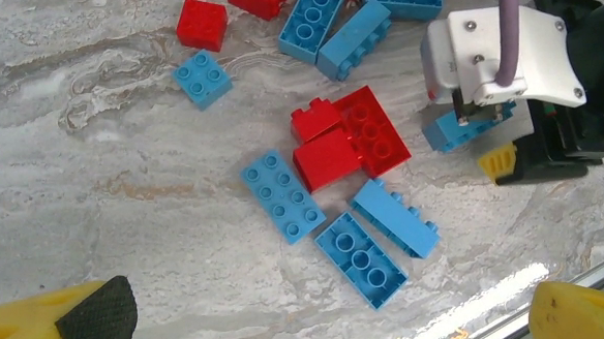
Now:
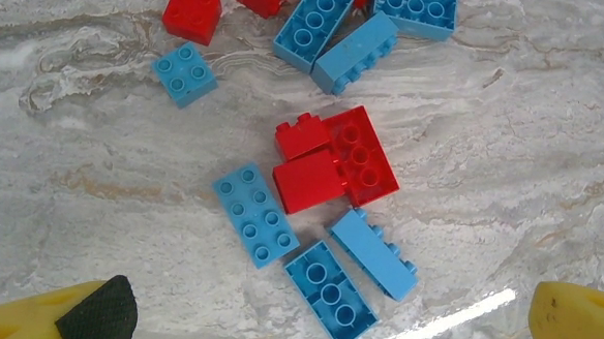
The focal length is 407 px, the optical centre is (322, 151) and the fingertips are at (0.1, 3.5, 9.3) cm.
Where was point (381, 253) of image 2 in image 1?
[403, 217]
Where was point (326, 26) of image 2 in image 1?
[324, 19]
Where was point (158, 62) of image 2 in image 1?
[178, 70]
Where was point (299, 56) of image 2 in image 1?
[303, 48]
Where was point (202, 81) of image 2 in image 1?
[219, 82]
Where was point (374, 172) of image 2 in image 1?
[386, 144]
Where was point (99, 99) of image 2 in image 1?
[128, 112]
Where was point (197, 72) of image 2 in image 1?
[213, 75]
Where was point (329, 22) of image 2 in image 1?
[326, 15]
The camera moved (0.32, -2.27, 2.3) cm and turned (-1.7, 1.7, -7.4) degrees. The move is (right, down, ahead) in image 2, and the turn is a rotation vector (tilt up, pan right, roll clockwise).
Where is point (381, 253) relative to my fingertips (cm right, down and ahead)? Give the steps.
Same point in image 1: (403, 217)
Lens distortion: small
Without the rotation = (403, 217) rotated by (1.7, -1.7, 7.4) degrees = (382, 213)
Shift in y = 213 - 253 = -40 px
Pixels from centre = 213 - 151 = 62 px
Depth = (focal length * move down - pixels from centre * move ahead) / shift = (407 * (-2.27) - 62 * 2.3) / (-40) = (-923.89 - 142.6) / (-40) = -1066.49 / (-40) = 26.7 cm
Right of the camera = (x - centre x) * depth / focal length = (381 - 322) * 26.7 / 407 = 3.9 cm
Down from the camera = (y - centre y) * depth / focal length = (253 - 151) * 26.7 / 407 = 6.7 cm
From the fingertips = (right, down, depth) - fingertips = (3.9, 6.7, 26.7) - (0.1, 3.5, 9.3) = (3.8, 3.2, 17.4) cm
Between the fingers? no
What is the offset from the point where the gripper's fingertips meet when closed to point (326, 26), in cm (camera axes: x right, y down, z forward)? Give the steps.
Same point in image 1: (324, 19)
Lens distortion: small
Without the rotation = (324, 19) rotated by (1.7, -1.7, 7.4) degrees = (330, 6)
Shift in y = 6 - 26 = -20 px
Pixels from centre = 6 - 151 = -145 px
Depth = (focal length * move down - pixels from centre * move ahead) / shift = (407 * (-2.27) - (-145) * 2.3) / (-20) = (-923.89 - (-333.5)) / (-20) = -590.39 / (-20) = 29.5 cm
Right of the camera = (x - centre x) * depth / focal length = (326 - 322) * 29.5 / 407 = 0.3 cm
Down from the camera = (y - centre y) * depth / focal length = (26 - 151) * 29.5 / 407 = -9.1 cm
From the fingertips = (right, down, depth) - fingertips = (0.3, -9.1, 29.5) - (0.1, 3.5, 9.3) = (0.2, -12.6, 20.2) cm
Between the fingers? no
